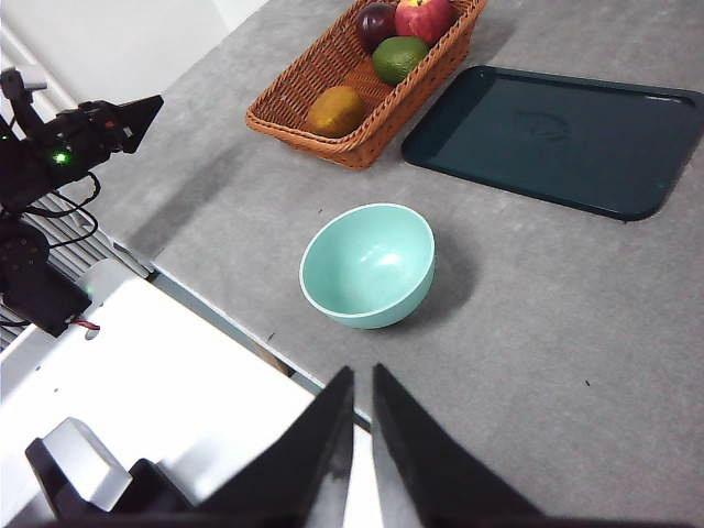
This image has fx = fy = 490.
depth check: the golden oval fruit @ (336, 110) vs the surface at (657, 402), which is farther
golden oval fruit @ (336, 110)
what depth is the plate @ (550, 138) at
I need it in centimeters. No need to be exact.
50
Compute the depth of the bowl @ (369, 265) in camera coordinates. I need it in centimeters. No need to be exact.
46
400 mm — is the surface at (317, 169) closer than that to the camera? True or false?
false
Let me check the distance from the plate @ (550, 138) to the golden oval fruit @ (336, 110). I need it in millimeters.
234
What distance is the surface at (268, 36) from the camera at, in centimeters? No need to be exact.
86
